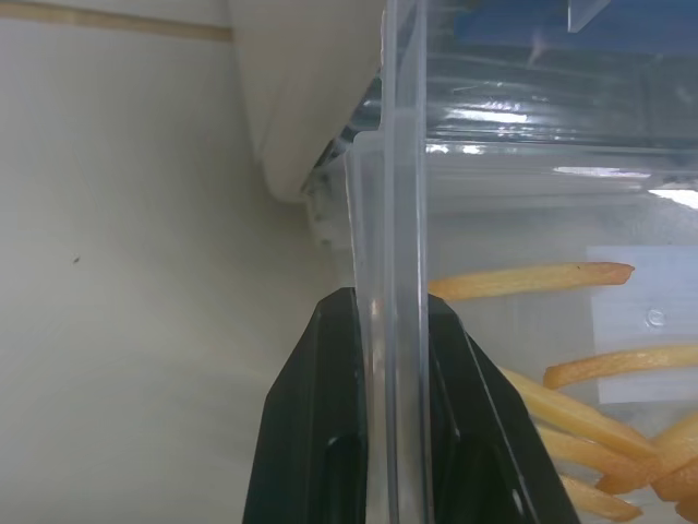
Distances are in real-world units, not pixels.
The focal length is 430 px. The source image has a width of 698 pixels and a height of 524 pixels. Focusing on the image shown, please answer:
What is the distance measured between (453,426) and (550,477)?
15 millimetres

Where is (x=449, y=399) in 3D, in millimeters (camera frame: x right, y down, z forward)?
(15, 20, 63)

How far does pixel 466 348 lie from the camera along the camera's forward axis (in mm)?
71

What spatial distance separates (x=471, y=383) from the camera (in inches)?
2.58

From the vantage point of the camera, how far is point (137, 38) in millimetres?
182

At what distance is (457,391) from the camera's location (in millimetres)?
64

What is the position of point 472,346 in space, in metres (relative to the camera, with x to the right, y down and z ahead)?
(0.021, 0.014, 0.073)

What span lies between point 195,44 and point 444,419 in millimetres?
190

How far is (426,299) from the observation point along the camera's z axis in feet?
0.247

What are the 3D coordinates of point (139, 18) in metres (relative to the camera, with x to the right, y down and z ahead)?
(-0.091, -0.107, 0.185)

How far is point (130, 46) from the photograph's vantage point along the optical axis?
0.180 meters

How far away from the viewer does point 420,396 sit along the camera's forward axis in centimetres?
6.9

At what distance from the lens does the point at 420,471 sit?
0.224 ft

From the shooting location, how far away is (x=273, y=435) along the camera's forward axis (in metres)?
0.061
